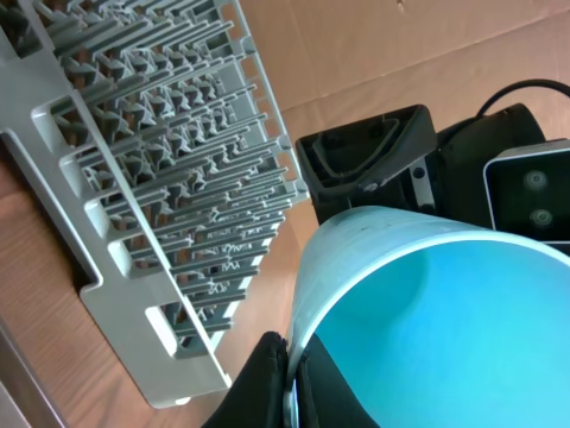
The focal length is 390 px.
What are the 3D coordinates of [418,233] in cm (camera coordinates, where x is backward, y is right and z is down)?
(-8.2, 2.9, 0.4)

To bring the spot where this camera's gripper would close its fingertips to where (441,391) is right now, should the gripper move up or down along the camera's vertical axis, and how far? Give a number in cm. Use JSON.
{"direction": "down", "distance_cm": 2.0}

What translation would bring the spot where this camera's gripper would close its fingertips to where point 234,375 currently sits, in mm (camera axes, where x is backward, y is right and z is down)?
(-481, -75, 207)

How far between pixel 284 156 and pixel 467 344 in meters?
0.69

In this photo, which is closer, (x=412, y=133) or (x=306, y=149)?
(x=412, y=133)

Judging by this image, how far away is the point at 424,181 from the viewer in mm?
193

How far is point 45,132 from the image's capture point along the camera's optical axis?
0.30m

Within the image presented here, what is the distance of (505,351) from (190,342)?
1.066 feet

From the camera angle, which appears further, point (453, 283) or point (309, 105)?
point (309, 105)

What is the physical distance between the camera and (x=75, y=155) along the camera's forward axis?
30.9 centimetres

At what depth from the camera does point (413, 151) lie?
0.16m

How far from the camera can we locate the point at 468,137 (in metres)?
0.19

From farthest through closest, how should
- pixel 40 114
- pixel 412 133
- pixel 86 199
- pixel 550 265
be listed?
pixel 86 199
pixel 40 114
pixel 412 133
pixel 550 265

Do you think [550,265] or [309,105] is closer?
[550,265]

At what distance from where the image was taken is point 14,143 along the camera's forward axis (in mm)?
303

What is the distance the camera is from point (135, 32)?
0.46 meters

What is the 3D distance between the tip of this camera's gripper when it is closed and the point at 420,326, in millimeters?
61

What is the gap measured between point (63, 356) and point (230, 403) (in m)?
0.34

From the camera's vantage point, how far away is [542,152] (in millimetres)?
169

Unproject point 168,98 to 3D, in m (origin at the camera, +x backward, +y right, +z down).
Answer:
(-0.537, -0.163, -0.161)

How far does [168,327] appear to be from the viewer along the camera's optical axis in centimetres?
37.1

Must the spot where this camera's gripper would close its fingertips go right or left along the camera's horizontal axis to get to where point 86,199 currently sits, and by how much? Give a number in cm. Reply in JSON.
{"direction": "left", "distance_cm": 16.4}

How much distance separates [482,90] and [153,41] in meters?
0.62

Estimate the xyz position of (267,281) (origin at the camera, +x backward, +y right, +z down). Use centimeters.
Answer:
(-76.6, -3.4, 13.3)

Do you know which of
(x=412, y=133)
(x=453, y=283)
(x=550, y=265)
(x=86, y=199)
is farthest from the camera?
(x=86, y=199)

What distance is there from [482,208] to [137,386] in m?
0.38

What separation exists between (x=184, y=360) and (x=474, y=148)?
1.055 ft
